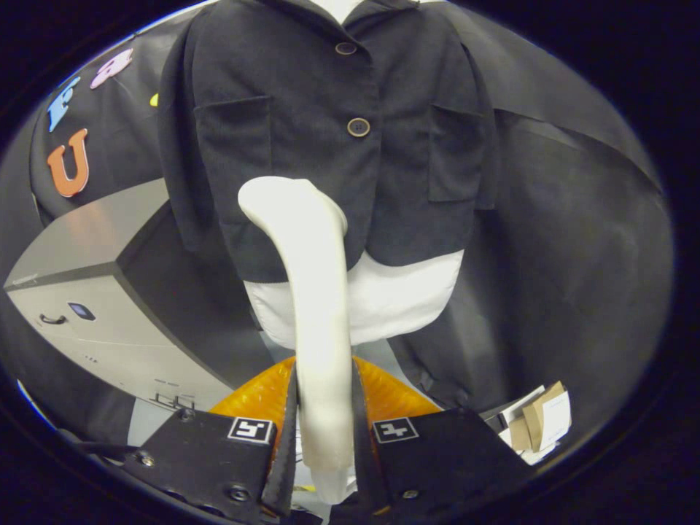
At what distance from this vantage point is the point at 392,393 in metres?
0.094

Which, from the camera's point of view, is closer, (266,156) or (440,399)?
(266,156)

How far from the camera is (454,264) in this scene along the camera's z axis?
360mm

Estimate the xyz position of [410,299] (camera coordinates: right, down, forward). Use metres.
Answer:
(0.098, 0.067, 0.366)

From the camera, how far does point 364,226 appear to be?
25.7 cm

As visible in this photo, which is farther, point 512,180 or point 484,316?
point 484,316

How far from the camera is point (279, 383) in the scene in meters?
0.101

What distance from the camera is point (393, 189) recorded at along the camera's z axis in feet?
0.850

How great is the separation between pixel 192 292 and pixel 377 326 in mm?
301

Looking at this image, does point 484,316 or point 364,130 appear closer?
point 364,130

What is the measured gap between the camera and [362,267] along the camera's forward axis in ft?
1.009

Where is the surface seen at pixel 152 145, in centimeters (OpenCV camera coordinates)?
(-59.5, -42.8, 43.0)

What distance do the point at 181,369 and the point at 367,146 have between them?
0.458m

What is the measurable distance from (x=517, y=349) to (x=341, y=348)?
792 mm

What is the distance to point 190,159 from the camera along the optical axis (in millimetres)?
199

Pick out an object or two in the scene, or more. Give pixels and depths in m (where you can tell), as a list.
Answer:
- dark buttoned jacket [410,145]: 0.230 m
- white garment steamer [308,292]
- grey box-like machine [90,306]
- white mannequin torso [395,299]: 0.356 m

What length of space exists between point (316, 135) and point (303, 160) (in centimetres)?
3.2

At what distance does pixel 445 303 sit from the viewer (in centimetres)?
41.0
